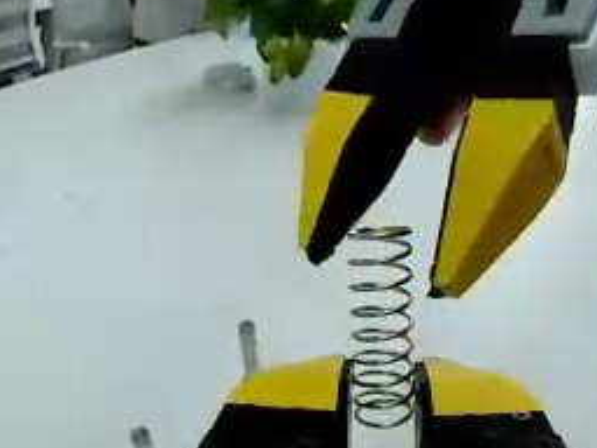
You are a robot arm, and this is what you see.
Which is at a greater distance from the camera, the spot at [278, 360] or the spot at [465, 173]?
spot at [278, 360]
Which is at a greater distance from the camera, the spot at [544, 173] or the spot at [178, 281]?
spot at [178, 281]
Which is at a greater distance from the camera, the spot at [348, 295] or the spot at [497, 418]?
spot at [348, 295]
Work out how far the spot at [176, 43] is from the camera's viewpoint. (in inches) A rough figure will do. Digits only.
54
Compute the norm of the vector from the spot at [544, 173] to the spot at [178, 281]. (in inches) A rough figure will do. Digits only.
15
